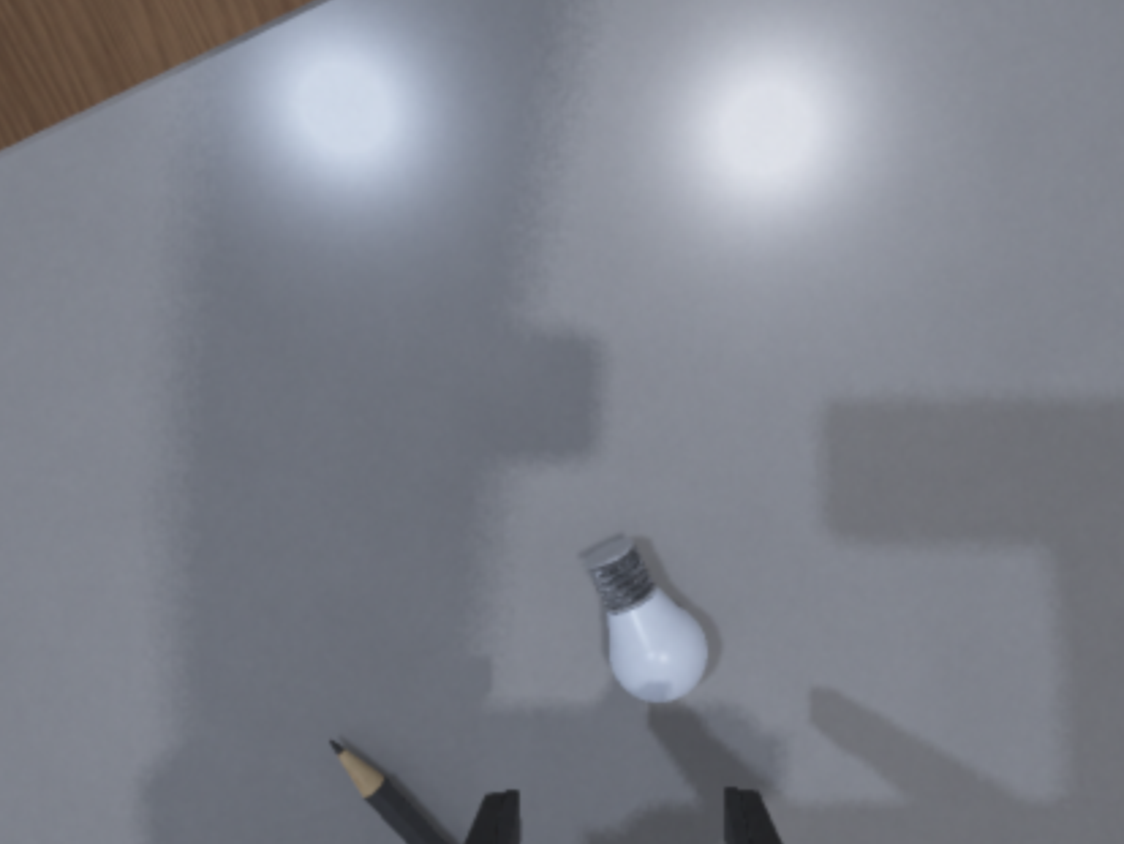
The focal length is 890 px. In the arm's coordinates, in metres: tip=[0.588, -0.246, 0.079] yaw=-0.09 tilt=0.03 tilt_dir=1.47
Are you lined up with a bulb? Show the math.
Bulb: pixel (646, 627)
Going straight down, the gripper lands at: (619, 645)
Error right in the image ≈ 0.006 m
Error up in the image ≈ 0.006 m
Image right, in the arm's axes = (cos(yaw), sin(yaw)) = (cos(-0.09), sin(-0.09)) = (0.996, -0.090)
Image up, in the arm's axes = (-sin(yaw), cos(yaw)) = (0.090, 0.996)
Move = error right · image right + error up · image up = 0.006 · (0.996, -0.090) + 0.006 · (0.090, 0.996) = (0.007, 0.005) m
Target = tip + move = (0.588, -0.246) + (0.007, 0.005) = (0.595, -0.241) m
Distance to move = √(0.007² + 0.005²) = 0.009 m
Lined up (within 0.02 m)? 0.009 < 0.02, so yes
